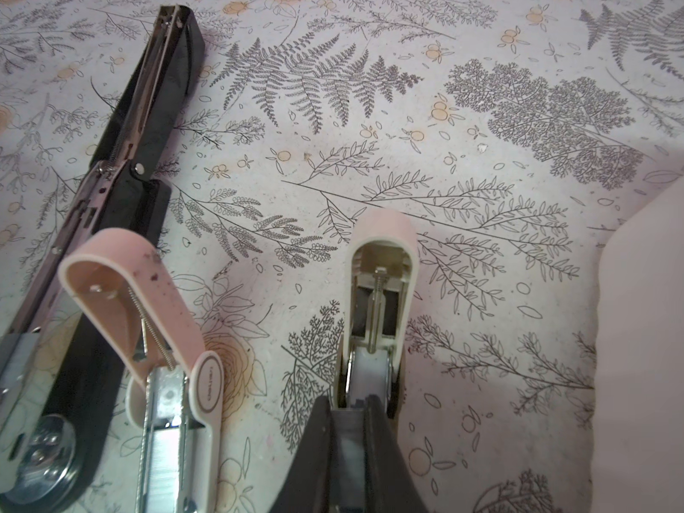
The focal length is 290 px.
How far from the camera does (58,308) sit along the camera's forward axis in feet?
0.404

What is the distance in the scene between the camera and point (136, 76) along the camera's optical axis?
0.610 ft

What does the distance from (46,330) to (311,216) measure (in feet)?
0.402

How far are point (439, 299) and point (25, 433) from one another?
0.573 feet

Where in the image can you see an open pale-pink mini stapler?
[381, 284]

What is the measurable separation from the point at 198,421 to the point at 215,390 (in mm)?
14

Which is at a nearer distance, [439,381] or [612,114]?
[439,381]

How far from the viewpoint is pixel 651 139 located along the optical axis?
17.4cm

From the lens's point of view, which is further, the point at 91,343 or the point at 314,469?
the point at 91,343

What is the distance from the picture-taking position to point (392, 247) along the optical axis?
8.2 cm

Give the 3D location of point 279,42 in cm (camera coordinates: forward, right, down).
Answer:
(23.4, -5.1, -16.5)

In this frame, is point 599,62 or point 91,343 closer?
point 91,343

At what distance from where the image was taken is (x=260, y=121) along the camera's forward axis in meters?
0.200

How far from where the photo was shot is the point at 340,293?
150 mm

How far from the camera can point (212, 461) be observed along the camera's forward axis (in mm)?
119

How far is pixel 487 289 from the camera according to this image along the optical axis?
14.5 centimetres

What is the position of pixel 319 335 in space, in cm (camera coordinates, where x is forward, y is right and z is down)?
(14.3, -1.1, 3.6)

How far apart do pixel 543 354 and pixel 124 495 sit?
7.50 inches
